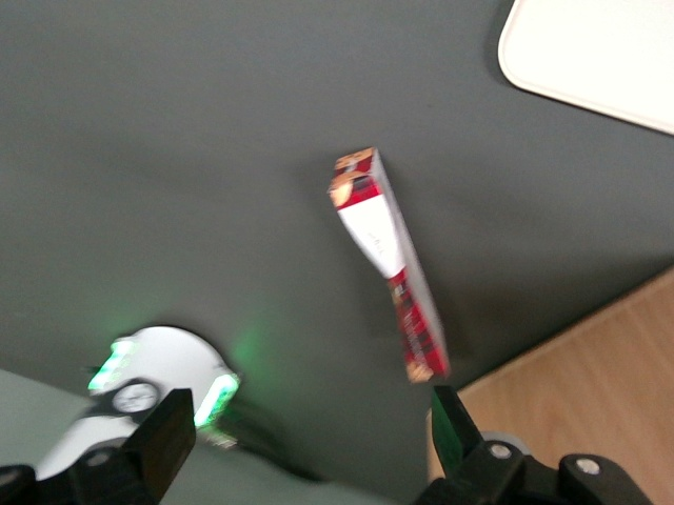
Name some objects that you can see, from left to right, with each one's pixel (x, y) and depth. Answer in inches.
red and white box: [361, 194], 13.0 in
white tray: [615, 58], 12.7 in

